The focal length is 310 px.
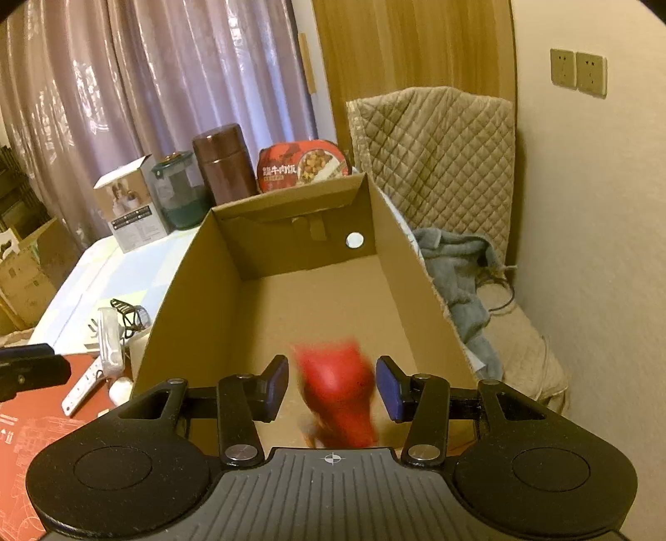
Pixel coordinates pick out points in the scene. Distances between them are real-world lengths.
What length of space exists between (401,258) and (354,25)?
580 mm

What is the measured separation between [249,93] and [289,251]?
3.889 ft

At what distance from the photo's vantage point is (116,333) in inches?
13.31

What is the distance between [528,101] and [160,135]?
155.7 centimetres

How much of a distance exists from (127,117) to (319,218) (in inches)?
58.03

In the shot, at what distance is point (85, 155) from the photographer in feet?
3.973

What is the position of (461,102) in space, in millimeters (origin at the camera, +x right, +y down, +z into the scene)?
(296, -425, 579)

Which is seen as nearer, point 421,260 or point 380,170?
point 421,260

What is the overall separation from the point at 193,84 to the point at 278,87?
420mm

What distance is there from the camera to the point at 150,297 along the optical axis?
19.23 inches

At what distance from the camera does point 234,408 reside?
0.076 m

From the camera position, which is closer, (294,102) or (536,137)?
(536,137)

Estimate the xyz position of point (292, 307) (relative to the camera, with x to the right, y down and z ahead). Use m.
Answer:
(-0.051, 0.024, 0.407)

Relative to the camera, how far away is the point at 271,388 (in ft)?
0.326

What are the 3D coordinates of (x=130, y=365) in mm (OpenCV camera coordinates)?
(-285, 108, 366)

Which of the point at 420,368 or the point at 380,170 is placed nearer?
the point at 420,368

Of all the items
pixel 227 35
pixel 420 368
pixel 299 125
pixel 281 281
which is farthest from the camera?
pixel 299 125

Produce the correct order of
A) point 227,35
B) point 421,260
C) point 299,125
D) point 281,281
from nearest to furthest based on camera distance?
point 421,260 → point 281,281 → point 227,35 → point 299,125

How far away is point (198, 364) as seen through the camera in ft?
0.920

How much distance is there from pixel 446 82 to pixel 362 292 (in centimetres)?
58.1

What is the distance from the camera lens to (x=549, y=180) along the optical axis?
24.20 inches

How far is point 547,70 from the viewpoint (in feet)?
1.501

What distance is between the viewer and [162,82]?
109.0cm
